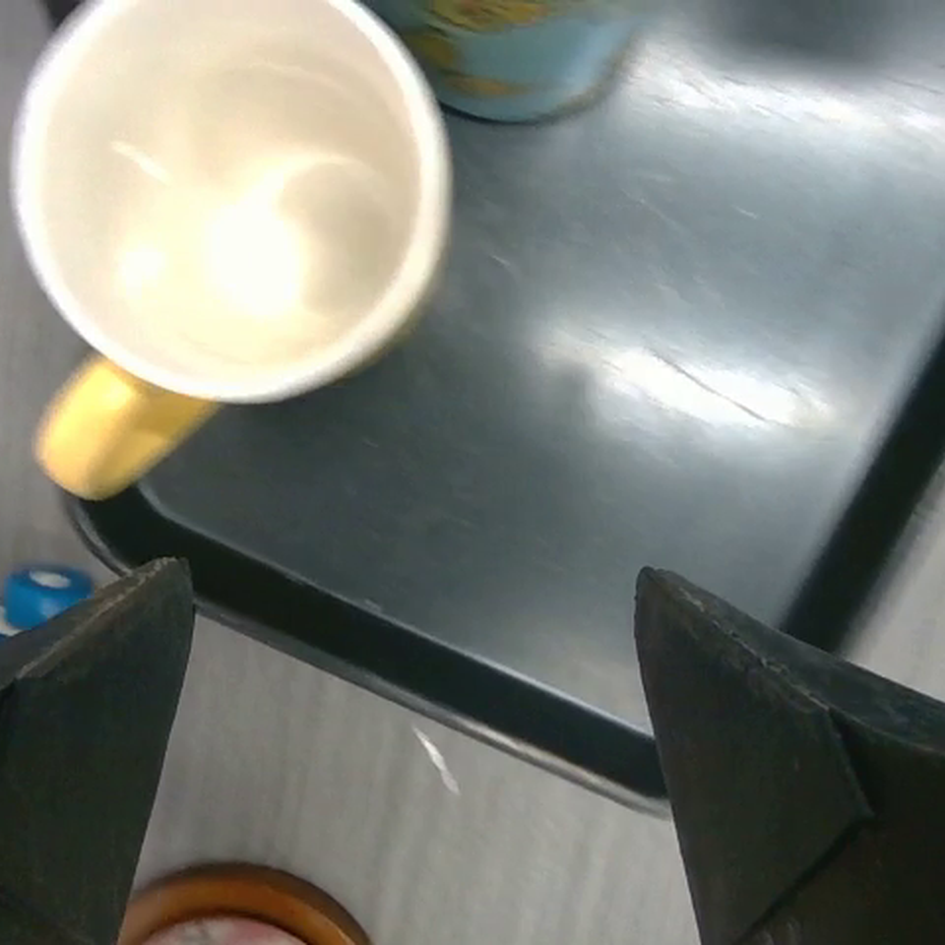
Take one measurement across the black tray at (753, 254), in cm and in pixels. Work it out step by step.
Real size ≈ 16.8 cm
Edge pixels: (497, 126), (905, 528)
Apparent size = √((905 − 497)² + (528 − 126)²) = 573 px
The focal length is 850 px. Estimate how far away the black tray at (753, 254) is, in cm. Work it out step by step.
Depth = focal length × real size / apparent size = 850 × 16.8 / 573 = 24.9 cm
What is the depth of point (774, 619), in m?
0.269
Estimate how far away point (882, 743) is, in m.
0.070
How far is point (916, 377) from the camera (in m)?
0.254
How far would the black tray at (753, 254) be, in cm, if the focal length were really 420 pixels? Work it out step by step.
Depth = focal length × real size / apparent size = 420 × 16.8 / 573 = 12.3 cm
